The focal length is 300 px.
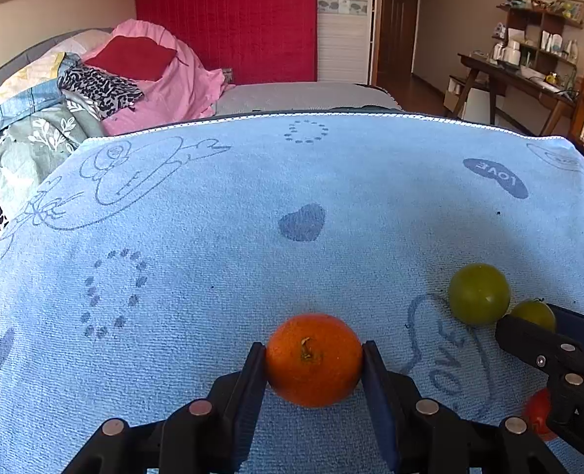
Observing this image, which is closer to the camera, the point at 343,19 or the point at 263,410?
the point at 263,410

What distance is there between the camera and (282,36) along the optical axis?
7.779 ft

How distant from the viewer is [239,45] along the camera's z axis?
7.931 feet

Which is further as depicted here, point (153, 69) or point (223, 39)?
point (223, 39)

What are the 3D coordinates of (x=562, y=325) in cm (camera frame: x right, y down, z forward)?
(14.8, 4.4, 11.1)

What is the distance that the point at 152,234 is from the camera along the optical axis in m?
0.196

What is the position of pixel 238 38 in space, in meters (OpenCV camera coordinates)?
(-0.528, -1.880, 2.370)

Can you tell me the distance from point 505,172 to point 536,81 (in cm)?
168.8

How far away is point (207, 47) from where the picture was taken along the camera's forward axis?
2413mm

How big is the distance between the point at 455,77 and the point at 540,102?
1.528 m

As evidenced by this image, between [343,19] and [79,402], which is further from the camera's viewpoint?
[343,19]

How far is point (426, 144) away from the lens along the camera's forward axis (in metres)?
0.306

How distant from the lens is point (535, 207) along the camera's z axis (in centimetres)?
21.5

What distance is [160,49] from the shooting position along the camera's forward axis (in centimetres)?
137.5

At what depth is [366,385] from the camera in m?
0.099

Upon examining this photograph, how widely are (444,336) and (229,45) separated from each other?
9.952ft

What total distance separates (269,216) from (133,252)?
0.097 meters
